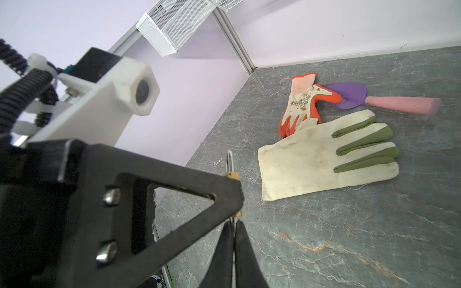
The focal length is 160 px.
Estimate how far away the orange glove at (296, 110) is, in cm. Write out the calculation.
True span ≈ 14.7 cm
Edges: (279, 130), (320, 86)
Span in pixels = sqrt((320 - 279)^2 + (130 - 86)^2) = 60 px
Distance from the camera = focal length * true span / span in pixels = 160 * 14.7 / 60 = 39.2 cm
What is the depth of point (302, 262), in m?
0.266
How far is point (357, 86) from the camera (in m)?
0.375
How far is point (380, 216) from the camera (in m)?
0.242
